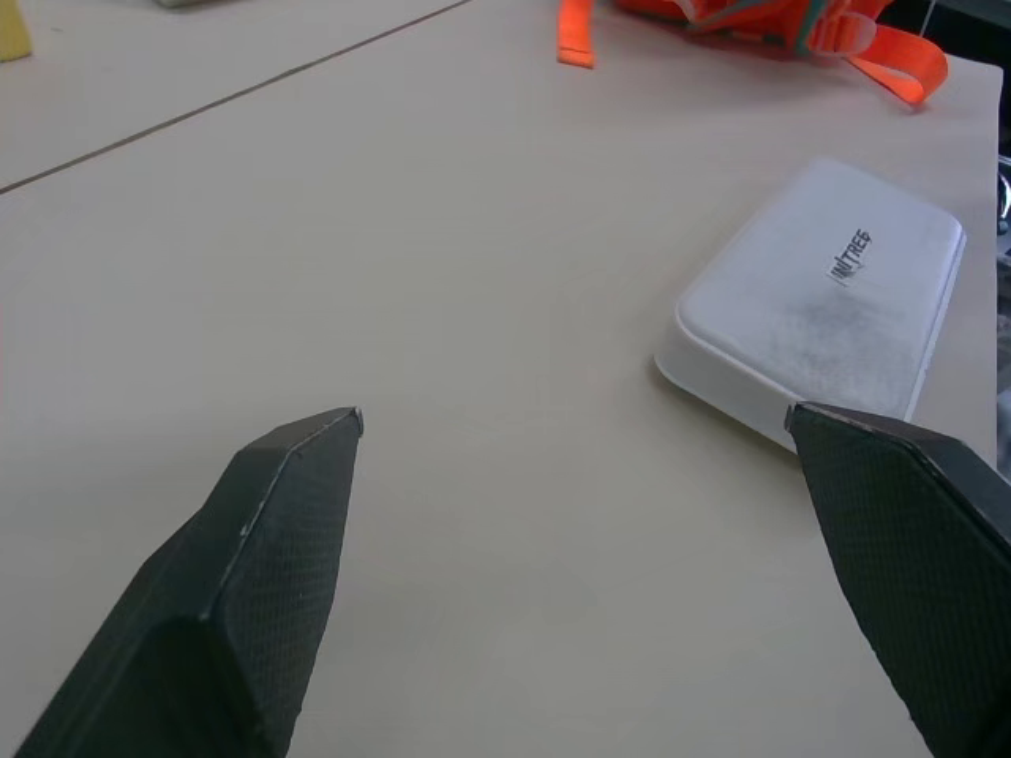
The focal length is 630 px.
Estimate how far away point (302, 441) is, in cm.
7.8
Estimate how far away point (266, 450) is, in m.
0.07
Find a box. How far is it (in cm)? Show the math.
Location: (822, 296)
Opposite edges: (718, 255), (931, 362)
Span in the image = √((931 - 718)² + (362 - 255)²) = 238 px
Physical span ≈ 8.4 cm
Depth = focal length · physical span / span in the image = 630 · 8.4 / 238 = 22.2 cm
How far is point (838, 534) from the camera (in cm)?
8.6
